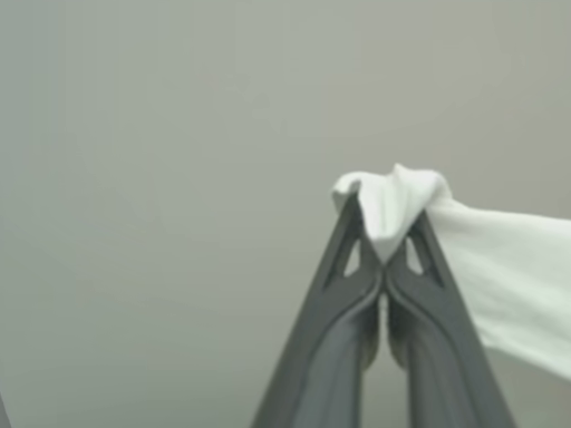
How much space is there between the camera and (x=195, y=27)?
1.813 ft

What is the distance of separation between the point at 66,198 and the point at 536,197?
0.55m

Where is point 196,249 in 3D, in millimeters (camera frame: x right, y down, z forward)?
(-102, 39, 661)

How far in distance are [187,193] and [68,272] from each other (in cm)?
17.0

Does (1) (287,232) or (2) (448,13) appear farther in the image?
(1) (287,232)

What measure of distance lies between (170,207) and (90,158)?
0.10 m

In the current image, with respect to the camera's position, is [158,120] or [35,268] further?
[35,268]

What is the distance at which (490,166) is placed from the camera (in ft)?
2.06

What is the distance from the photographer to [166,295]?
0.69 meters

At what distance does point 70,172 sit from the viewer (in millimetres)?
617

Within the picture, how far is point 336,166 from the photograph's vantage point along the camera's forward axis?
62.1cm

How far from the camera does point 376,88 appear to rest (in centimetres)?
58.6

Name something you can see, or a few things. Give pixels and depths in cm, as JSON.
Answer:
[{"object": "pale partition wall", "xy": [373, 12], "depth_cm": 55.0}]

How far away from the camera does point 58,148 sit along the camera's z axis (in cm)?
60.6

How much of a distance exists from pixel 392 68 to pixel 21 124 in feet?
1.28

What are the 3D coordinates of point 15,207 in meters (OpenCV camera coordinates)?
(-0.292, -0.009, 0.633)

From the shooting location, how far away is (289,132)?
0.60m

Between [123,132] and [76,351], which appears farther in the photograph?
[76,351]
